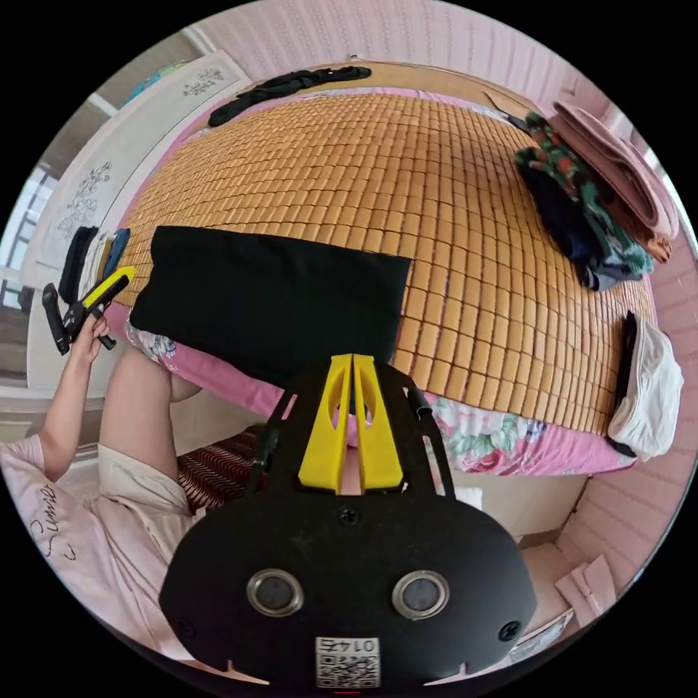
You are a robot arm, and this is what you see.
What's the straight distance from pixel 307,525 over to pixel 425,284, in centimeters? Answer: The distance is about 27.3 cm.
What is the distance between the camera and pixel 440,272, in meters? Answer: Somewhere near 0.248 m.
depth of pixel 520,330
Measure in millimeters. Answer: Looks like 228 mm.
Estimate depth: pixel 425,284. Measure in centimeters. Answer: 25.0 cm.
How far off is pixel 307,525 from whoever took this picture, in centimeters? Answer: 4.2 cm or so.
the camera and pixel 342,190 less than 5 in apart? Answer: No
